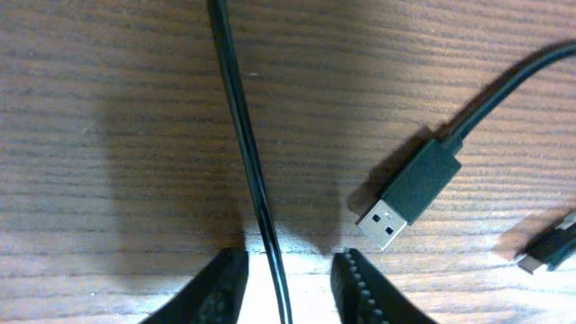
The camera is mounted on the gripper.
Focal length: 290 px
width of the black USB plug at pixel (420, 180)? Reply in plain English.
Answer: Approximately 1.4 cm.
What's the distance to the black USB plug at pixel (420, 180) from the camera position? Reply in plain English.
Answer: 9.7 cm, roughly.
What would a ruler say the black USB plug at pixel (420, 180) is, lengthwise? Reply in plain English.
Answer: Roughly 3.9 cm.
